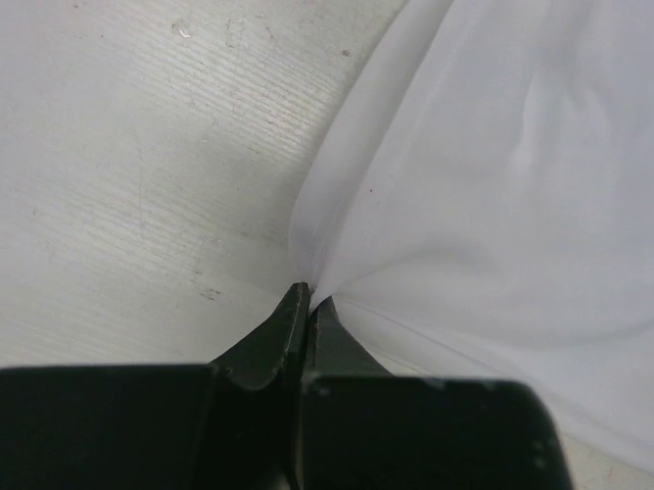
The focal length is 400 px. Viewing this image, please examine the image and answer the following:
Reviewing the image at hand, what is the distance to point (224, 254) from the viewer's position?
194 mm

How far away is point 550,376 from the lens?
0.742 feet

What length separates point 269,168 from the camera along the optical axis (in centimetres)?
18.8

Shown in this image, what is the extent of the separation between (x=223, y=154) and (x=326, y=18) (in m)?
0.076

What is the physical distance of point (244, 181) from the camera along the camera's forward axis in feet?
0.615

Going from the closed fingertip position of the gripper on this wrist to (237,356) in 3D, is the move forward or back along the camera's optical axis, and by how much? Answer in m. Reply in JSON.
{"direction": "back", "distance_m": 0.068}

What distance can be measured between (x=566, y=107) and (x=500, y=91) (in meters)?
0.036

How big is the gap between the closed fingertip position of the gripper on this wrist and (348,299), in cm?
5.1

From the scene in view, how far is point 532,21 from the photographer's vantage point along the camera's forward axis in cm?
18.2

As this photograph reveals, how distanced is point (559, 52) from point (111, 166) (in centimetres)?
21.1

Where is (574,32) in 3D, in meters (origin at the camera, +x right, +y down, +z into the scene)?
(0.116, -0.101, 0.184)

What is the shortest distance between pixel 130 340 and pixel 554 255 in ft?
0.718

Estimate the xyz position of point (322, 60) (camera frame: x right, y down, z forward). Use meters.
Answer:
(-0.001, -0.085, 0.181)

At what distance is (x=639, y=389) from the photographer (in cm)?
23.8

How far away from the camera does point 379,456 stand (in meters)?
0.029

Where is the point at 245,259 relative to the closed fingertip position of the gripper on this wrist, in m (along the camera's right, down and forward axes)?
(-0.034, -0.012, 0.047)

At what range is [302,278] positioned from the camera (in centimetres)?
20.2

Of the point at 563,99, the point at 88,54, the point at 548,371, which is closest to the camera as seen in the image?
the point at 88,54

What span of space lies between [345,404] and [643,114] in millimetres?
240

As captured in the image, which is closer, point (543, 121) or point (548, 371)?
point (543, 121)

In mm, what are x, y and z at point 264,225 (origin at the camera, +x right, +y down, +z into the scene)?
(-29, -12, 194)

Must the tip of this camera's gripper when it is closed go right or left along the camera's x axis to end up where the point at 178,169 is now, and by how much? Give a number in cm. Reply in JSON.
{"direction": "left", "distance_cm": 6.1}

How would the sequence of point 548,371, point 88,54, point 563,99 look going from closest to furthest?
point 88,54, point 563,99, point 548,371

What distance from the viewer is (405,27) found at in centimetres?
17.9

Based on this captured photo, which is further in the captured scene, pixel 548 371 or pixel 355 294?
pixel 548 371

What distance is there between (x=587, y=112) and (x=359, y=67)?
113 millimetres

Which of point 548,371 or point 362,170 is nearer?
point 362,170
